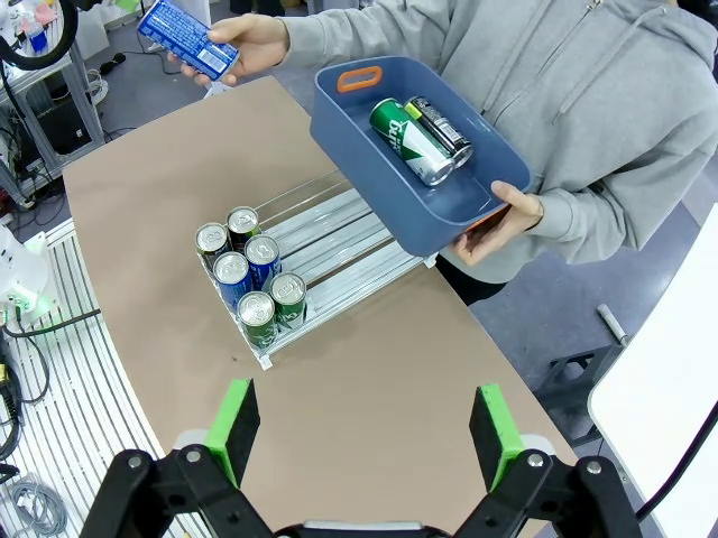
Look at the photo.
Operator: Quick one: depth of the black can at pixel (441, 126)? Tell me briefly.
Robot: Roughly 52.7 cm.
Operator: How far into the scene is point (643, 470), counting from the camera? Tell me briefly.
Robot: Somewhere near 64.9 cm.
Operator: what's the real distance the black can at pixel (441, 126) to the green can at pixel (408, 140)
Tell me briefly.
Robot: Around 5.6 cm, point to point.
Operator: What's the distance from my viewpoint to point (191, 169)? Tell me briefly.
Robot: Somewhere near 80.0 cm.
Operator: Which object lies further away from the lens, point (139, 444) or the green can at pixel (408, 140)? Tell me briefly.
Robot: point (139, 444)
Operator: how far between point (562, 213) and point (99, 464)
Tell me briefly.
Robot: Just about 93.5 cm.
Operator: the depth at point (562, 213)? Tell me briefly.
Robot: 48.5 cm from the camera.
Operator: What's the range from the camera to point (542, 271)? Tell me briefly.
Robot: About 191.3 cm from the camera.
